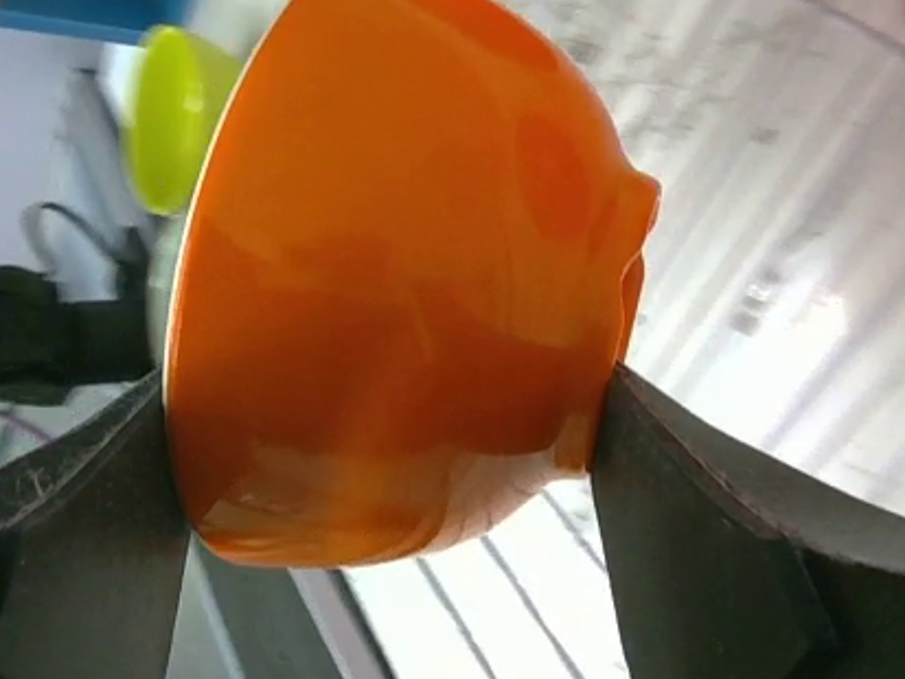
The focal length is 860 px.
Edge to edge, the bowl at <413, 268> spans 67 mm.
